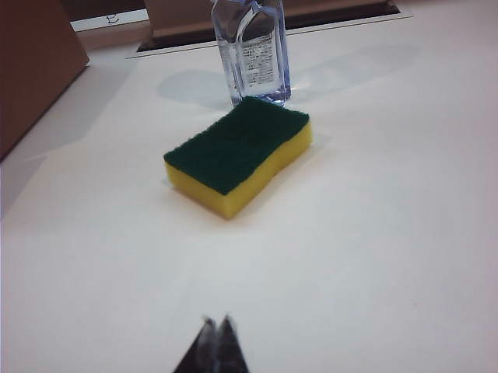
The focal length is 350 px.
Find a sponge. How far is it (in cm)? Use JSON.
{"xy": [222, 167], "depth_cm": 25.8}
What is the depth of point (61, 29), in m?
0.46
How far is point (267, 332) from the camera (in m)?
0.19
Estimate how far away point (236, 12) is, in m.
0.29
